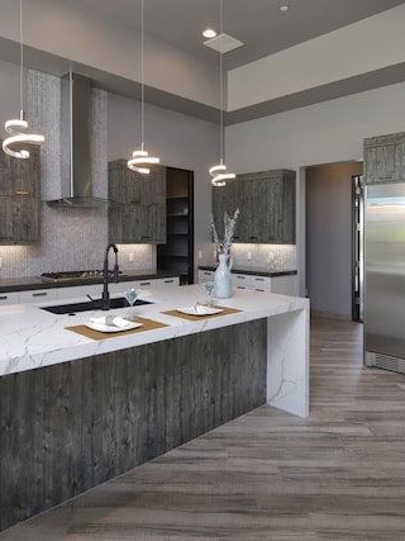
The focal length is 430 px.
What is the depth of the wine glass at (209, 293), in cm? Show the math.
Opposite edges: (209, 281), (209, 306)
Real span ≈ 18.2 cm
Apparent span = 306 - 281 = 25 px
Distance from the camera = focal length * real span / apparent span = 430 * 18.2 / 25 = 313.0 cm
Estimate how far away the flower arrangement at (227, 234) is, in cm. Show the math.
Opposite edges: (225, 212), (225, 254)
Real span ≈ 31.3 cm
Apparent span = 254 - 212 = 42 px
Distance from the camera = focal length * real span / apparent span = 430 * 31.3 / 42 = 320.5 cm
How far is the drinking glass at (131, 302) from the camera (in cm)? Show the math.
Opposite edges: (133, 288), (130, 320)
Real span ≈ 19.9 cm
Apparent span = sqrt((133 - 130)^2 + (320 - 288)^2) = 32 px
Distance from the camera = focal length * real span / apparent span = 430 * 19.9 / 32 = 267.4 cm
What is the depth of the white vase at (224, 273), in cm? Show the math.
Opposite edges: (222, 253), (223, 299)
Real span ≈ 34.8 cm
Apparent span = sqrt((223 - 222)^2 + (299 - 253)^2) = 46 px
Distance from the camera = focal length * real span / apparent span = 430 * 34.8 / 46 = 325.3 cm
